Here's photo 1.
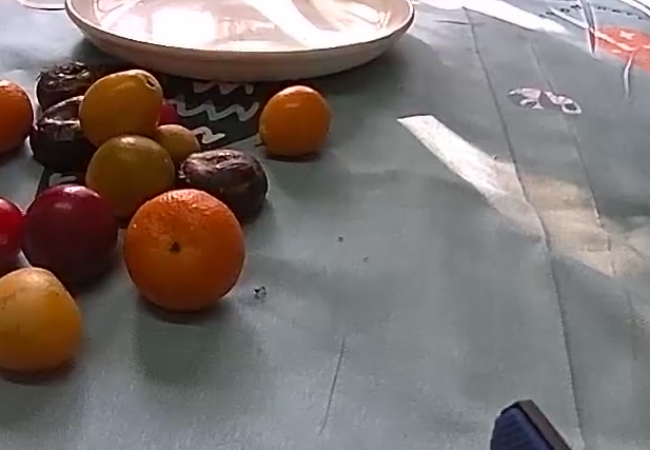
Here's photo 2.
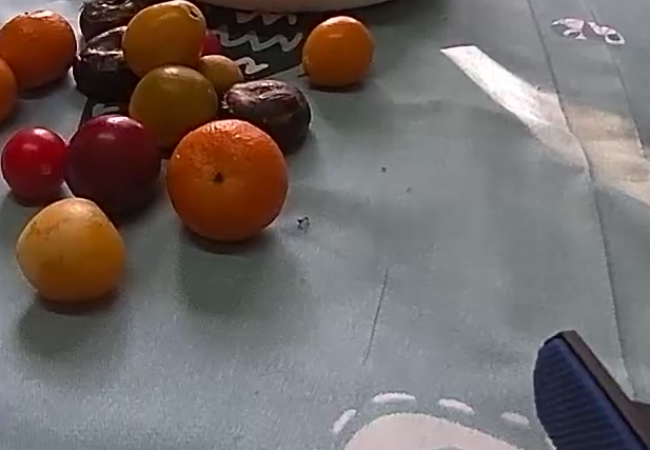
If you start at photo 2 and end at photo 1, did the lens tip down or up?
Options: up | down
up
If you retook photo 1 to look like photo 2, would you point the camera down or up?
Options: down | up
down
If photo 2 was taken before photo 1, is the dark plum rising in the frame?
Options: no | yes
no
